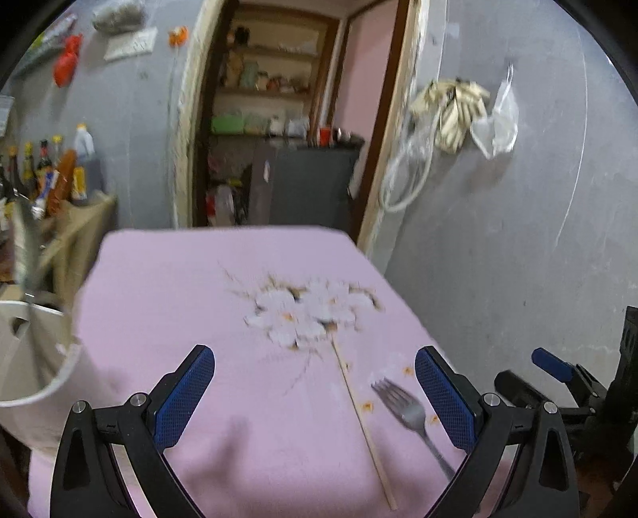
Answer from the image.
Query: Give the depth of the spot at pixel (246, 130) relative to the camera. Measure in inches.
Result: roughly 62.0 in
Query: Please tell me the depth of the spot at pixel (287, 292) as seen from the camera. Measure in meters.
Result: roughly 0.327 m
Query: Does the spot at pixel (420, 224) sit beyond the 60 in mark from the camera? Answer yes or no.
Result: no
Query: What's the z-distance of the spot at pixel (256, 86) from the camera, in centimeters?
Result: roughly 143.1 cm
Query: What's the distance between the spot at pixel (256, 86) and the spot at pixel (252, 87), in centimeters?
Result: roughly 3.9 cm
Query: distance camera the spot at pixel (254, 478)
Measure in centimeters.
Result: roughly 13.1 cm
